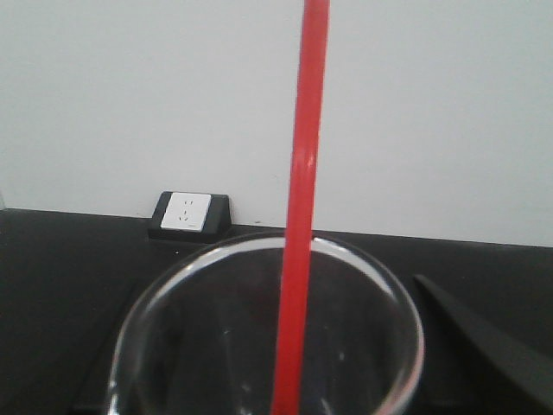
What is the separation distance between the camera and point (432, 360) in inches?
3.56

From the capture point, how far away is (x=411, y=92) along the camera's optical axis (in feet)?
2.384

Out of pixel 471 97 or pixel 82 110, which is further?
pixel 82 110

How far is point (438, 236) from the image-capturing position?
820 mm

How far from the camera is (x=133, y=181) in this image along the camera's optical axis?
913mm

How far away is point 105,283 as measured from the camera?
2.344ft

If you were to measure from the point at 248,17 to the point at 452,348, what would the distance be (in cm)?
73.1

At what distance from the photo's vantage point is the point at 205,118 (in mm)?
823

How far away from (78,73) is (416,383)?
0.905 m

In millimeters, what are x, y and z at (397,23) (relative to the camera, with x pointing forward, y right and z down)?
(692, 196, -274)

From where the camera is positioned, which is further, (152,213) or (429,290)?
(152,213)

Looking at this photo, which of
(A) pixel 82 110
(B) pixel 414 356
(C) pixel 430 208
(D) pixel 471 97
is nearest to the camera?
(B) pixel 414 356

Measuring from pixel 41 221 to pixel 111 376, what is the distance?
982 millimetres

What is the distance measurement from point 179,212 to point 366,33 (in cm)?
48.0

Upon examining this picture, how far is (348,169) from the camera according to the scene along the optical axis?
2.632 ft

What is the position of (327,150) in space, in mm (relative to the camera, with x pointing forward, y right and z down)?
(796, 96, -81)

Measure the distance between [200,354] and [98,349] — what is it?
1.02 inches

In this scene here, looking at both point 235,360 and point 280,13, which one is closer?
point 235,360

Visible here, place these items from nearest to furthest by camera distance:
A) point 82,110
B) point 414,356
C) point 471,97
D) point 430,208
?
point 414,356 < point 471,97 < point 430,208 < point 82,110

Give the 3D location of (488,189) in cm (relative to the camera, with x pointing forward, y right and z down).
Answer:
(76.4, 37.9, -0.7)

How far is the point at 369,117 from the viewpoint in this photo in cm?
75.7

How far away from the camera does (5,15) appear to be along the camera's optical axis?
825 millimetres

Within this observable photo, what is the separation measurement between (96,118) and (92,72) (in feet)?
0.297
